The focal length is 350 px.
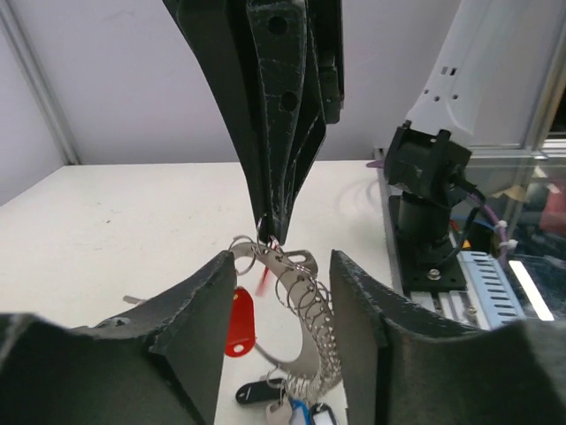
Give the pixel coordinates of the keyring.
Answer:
(311,312)

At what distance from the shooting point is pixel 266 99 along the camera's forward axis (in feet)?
0.517

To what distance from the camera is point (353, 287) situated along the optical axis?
0.101 m

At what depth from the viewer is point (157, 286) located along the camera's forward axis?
0.433 m

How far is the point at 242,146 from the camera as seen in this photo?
173 mm

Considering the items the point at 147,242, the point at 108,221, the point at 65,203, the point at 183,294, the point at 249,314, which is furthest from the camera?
the point at 65,203

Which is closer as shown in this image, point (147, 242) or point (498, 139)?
point (147, 242)

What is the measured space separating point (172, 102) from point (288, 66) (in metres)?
0.664

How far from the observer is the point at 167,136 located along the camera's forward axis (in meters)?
0.785

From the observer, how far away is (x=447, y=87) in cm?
36.0

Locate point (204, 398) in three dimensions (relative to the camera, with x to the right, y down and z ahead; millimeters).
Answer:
(-22, 50, 94)

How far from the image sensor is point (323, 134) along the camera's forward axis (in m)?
0.213

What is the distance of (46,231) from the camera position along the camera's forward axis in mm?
563

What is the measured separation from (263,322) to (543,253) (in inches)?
13.92

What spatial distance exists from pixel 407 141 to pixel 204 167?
446 mm

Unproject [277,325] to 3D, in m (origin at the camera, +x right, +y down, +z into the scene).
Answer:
(-0.007, 0.116, 0.367)

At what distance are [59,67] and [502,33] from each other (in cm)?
81.5

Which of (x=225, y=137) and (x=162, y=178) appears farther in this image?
(x=225, y=137)
